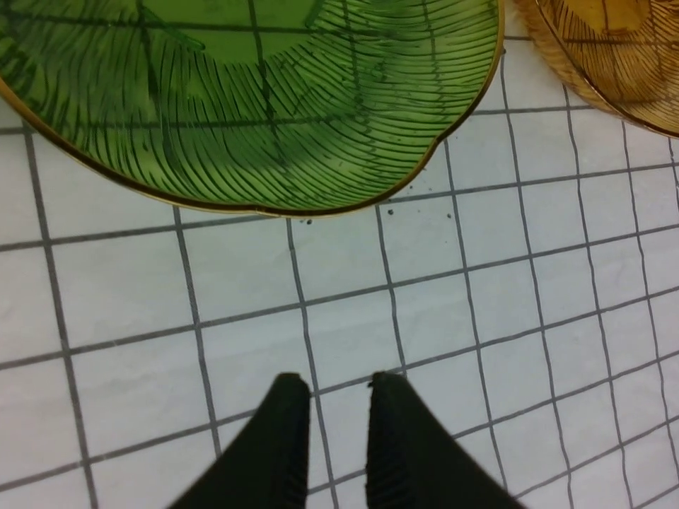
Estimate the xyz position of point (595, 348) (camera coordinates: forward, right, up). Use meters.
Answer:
(0.378, 0.150, -0.056)

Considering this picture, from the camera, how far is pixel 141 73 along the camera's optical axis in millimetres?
246

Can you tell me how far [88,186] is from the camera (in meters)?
0.234

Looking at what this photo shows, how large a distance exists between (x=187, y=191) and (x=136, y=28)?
0.235 ft

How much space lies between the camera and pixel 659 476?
0.401 meters

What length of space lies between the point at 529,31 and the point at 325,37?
0.437 ft

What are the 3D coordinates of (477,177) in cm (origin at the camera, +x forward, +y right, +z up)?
(33.9, 7.3, 4.1)

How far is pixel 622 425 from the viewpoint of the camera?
38.5 cm

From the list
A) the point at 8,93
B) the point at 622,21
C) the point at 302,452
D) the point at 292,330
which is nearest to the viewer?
the point at 302,452

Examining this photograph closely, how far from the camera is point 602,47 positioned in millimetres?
403

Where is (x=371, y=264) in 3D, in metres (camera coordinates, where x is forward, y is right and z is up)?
(0.299, 0.015, -0.005)

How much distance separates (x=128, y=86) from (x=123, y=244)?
0.197 feet

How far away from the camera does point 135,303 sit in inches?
9.41

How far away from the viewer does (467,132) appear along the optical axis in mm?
338

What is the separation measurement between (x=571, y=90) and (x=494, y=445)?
0.212m

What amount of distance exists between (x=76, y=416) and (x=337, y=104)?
169 mm

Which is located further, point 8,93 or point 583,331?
point 583,331

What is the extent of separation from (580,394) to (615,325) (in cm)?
5.2

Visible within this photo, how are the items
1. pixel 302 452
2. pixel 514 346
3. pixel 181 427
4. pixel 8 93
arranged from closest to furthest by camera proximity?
pixel 302 452 < pixel 8 93 < pixel 181 427 < pixel 514 346

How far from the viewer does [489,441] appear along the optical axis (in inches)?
12.94

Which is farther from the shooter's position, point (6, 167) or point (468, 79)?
point (468, 79)

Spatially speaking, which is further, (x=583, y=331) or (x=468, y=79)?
(x=583, y=331)

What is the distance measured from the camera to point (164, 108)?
0.249 metres
